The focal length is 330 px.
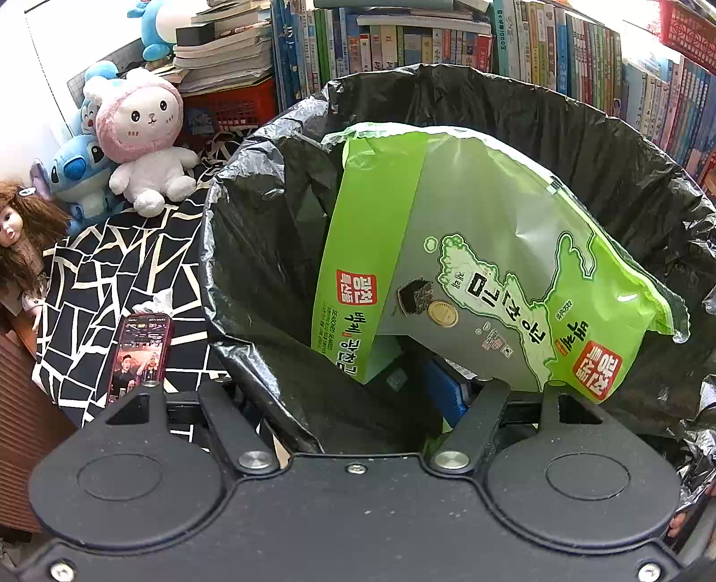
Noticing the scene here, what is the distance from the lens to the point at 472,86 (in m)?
0.23

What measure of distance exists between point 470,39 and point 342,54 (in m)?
0.21

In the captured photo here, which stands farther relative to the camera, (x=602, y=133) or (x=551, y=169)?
(x=551, y=169)

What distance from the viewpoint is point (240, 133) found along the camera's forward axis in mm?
579

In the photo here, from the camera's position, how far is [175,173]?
0.51 meters

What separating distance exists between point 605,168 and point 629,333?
0.18 metres

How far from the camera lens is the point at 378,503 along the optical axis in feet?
0.16

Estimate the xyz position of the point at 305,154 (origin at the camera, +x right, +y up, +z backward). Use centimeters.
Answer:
(-2.6, 7.2, -17.4)

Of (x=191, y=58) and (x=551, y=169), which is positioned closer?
(x=551, y=169)

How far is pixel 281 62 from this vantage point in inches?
18.05

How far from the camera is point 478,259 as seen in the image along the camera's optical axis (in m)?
0.11

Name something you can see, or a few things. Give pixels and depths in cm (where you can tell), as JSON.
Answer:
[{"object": "doll", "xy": [17, 233]}, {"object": "green seaweed packet", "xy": [470, 250], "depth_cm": 10.7}, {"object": "black trash bag", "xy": [559, 134], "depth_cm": 20.6}, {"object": "phone", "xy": [141, 353], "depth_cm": 33.5}]

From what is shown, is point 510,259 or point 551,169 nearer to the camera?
point 510,259

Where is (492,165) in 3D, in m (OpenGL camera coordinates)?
(0.041, 0.035, -0.087)

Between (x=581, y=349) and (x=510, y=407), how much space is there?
0.03m

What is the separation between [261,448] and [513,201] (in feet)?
0.30

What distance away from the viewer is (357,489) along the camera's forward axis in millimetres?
54

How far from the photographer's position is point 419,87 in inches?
9.01
